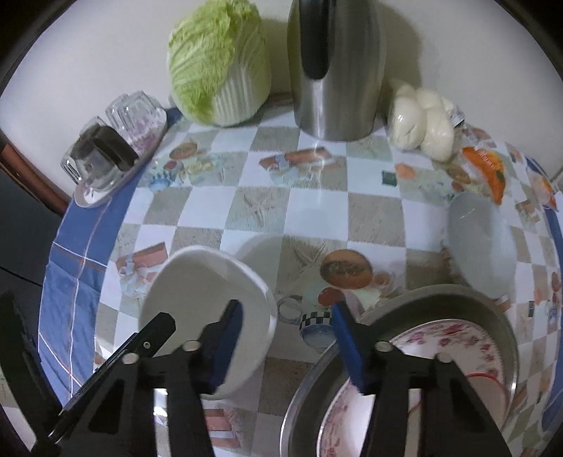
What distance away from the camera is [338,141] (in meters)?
0.273

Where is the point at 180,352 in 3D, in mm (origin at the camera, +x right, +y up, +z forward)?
(-42, -42, 73)

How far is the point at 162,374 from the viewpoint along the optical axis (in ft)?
0.207

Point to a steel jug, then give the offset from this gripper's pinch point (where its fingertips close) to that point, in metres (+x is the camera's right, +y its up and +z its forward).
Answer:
(337, 70), offset (0.060, 0.241, 0.051)

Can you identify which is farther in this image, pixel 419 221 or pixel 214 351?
pixel 419 221

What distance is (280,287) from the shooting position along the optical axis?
208mm

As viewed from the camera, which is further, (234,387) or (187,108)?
(187,108)

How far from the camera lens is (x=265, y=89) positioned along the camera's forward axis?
26.2 cm

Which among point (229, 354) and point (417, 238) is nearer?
point (229, 354)

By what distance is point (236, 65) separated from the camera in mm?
190

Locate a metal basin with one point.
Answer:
(492, 316)

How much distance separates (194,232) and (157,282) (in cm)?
9.5

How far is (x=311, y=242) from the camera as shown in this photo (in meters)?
0.221

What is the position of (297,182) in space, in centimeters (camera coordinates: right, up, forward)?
(1.5, 7.9, 25.1)

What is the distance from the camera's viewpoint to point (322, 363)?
12.8cm

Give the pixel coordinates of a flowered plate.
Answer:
(468,348)

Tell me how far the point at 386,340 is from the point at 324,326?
0.229ft

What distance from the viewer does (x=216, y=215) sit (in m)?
0.244

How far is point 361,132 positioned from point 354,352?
0.292 m

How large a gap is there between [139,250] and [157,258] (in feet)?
0.121
